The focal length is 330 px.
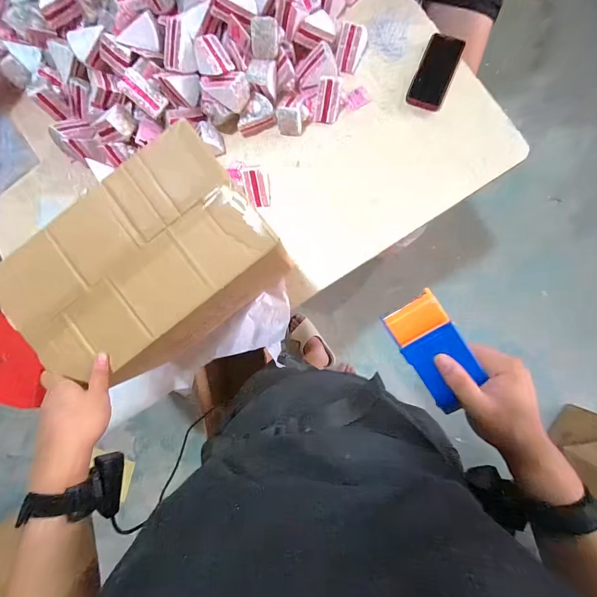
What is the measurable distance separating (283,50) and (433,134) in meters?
0.38

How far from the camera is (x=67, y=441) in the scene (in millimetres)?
369

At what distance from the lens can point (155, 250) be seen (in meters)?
0.46

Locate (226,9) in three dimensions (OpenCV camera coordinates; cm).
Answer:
(-14.7, -59.1, 66.4)

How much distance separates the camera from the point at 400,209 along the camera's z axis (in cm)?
83.7

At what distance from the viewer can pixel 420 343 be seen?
34.5cm

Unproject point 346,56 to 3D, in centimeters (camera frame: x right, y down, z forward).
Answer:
(11.0, -55.6, 74.5)

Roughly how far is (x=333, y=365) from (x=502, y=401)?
3.592ft

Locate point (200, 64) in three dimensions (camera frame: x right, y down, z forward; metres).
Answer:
(-0.214, -0.512, 0.709)

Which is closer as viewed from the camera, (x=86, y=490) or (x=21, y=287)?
(x=86, y=490)

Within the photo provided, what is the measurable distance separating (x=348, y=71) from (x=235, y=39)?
263mm

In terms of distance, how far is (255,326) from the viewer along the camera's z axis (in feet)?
2.37

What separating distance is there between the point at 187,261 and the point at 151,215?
3.17 inches

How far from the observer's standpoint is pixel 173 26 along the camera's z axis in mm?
671

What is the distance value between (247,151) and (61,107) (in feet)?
1.52

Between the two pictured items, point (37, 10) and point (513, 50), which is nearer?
point (37, 10)

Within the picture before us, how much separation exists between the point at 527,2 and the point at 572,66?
0.48 m

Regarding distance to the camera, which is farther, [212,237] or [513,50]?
[513,50]

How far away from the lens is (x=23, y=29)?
763 mm

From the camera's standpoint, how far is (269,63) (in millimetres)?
694

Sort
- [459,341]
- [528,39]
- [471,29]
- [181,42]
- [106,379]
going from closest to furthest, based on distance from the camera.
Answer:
1. [459,341]
2. [106,379]
3. [181,42]
4. [471,29]
5. [528,39]

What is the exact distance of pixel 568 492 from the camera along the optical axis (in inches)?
12.06

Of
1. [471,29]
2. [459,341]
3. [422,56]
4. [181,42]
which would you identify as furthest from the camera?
[471,29]
